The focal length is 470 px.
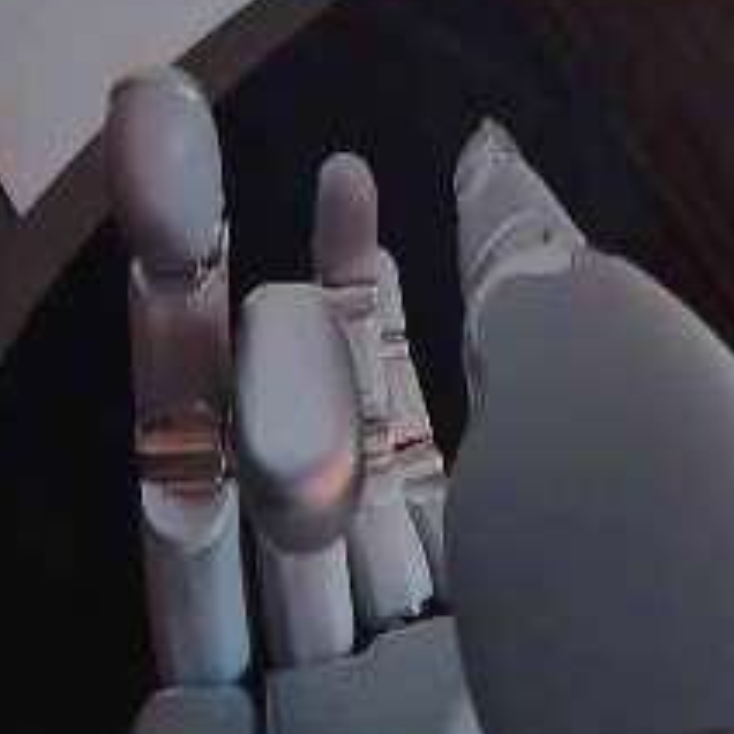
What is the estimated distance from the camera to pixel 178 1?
0.20 meters

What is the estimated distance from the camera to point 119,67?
0.20 meters

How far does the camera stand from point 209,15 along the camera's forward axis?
0.23 metres

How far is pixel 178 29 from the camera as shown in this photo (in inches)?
8.50
